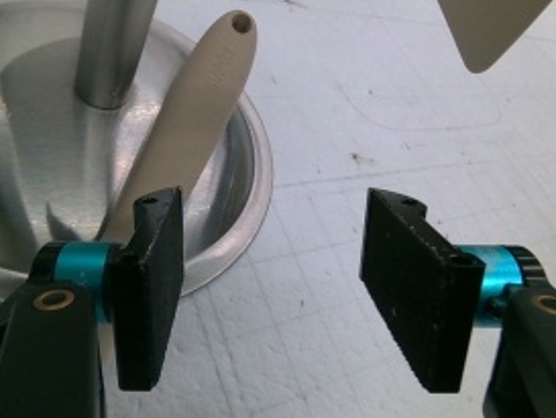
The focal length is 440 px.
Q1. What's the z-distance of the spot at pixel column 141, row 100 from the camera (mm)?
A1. 172mm

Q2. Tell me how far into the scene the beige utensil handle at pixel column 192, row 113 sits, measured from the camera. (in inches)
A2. 5.9in

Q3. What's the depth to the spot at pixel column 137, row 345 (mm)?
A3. 73mm

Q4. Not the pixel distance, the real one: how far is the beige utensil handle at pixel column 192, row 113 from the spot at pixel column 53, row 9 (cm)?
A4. 9.2cm

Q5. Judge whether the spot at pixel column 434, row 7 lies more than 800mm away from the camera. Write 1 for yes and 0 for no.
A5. 0

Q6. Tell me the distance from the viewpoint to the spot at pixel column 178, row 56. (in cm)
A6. 19.8cm

